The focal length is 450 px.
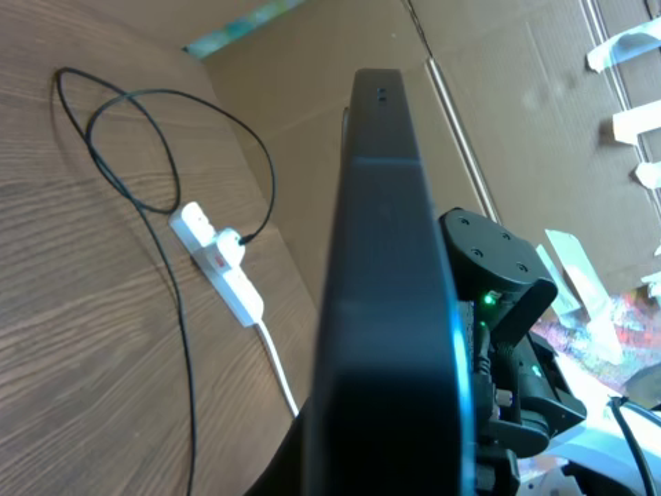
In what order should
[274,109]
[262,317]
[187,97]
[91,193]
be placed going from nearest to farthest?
[91,193], [262,317], [187,97], [274,109]

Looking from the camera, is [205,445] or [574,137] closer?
[205,445]

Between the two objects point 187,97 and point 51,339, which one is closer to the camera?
point 51,339

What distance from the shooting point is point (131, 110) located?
64.6cm

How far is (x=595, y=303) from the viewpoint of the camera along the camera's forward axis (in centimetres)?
93.0

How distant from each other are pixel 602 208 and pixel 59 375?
0.949 metres

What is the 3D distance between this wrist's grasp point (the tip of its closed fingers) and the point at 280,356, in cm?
70.1

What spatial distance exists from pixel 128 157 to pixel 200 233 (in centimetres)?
13.5

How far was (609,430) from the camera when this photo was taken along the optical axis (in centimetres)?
30.4

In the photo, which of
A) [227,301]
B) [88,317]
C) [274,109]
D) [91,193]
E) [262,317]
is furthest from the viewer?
[274,109]

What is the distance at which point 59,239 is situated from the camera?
0.440m

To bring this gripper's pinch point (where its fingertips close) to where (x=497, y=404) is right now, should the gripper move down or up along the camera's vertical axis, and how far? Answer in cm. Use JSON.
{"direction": "down", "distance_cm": 5.8}

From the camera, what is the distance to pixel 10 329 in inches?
14.16

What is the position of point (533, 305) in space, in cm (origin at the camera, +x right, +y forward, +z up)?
(10.9, 23.6, -3.1)

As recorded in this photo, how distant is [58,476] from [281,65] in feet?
2.710

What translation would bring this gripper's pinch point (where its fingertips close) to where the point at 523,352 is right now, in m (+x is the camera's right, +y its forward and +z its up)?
(0.122, 0.187, -0.033)

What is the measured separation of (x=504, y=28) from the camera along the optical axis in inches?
33.28

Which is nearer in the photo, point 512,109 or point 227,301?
point 227,301

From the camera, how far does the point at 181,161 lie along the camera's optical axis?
719mm

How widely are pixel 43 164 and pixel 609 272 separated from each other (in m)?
0.993

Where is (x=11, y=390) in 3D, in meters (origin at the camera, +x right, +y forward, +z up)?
(-0.241, 0.343, -0.108)

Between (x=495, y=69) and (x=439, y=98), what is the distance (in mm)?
118

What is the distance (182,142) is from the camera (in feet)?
2.458

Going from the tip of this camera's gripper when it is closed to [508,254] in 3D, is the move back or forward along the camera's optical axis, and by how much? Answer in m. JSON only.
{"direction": "forward", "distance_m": 0.132}

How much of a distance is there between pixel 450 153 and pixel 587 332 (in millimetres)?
493

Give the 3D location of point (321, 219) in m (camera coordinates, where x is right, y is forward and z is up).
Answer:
(-0.019, 1.000, 0.063)

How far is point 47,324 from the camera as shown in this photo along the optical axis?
1.285 feet
